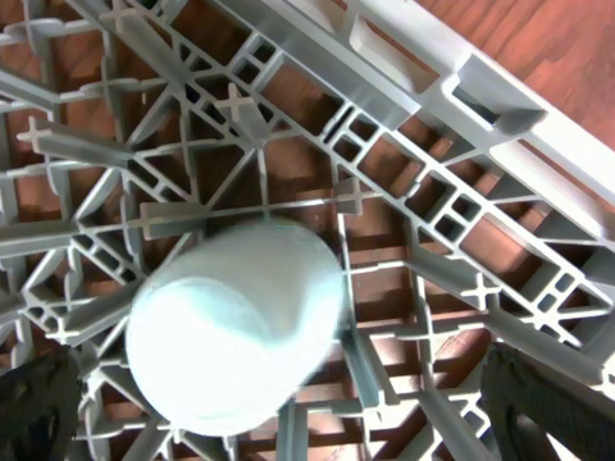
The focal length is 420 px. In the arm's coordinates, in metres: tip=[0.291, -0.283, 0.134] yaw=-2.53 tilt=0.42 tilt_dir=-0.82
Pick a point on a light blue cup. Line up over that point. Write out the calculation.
Light blue cup: pixel (237, 325)
Going straight down, the gripper lands at: (277, 346)
Error right in the image ≈ -0.012 m
Error up in the image ≈ 0.006 m
Image right, in the arm's axes = (cos(yaw), sin(yaw)) = (cos(-2.53), sin(-2.53)) = (-0.819, -0.574)
Image up, in the arm's axes = (-sin(yaw), cos(yaw)) = (0.574, -0.819)
Move = error right · image right + error up · image up = -0.012 · (-0.819, -0.574) + 0.006 · (0.574, -0.819) = (0.013, 0.002) m
Target = tip + move = (0.291, -0.283) + (0.013, 0.002) = (0.304, -0.281) m
Distance to move = √(0.013² + 0.002²) = 0.013 m
Already lined up (within 0.02 m)? 0.013 < 0.02, so yes
